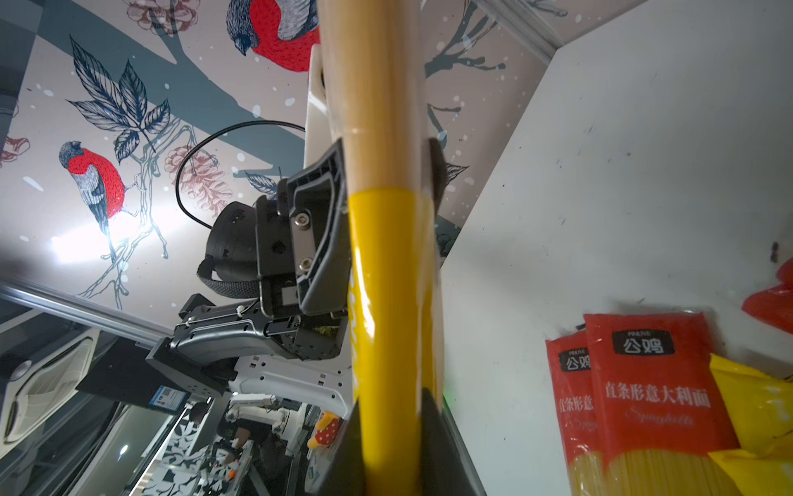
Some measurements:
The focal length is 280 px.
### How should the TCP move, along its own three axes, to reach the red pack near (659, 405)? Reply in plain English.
You'd move 20.8 centimetres right, 11.5 centimetres down and 7.7 centimetres forward.

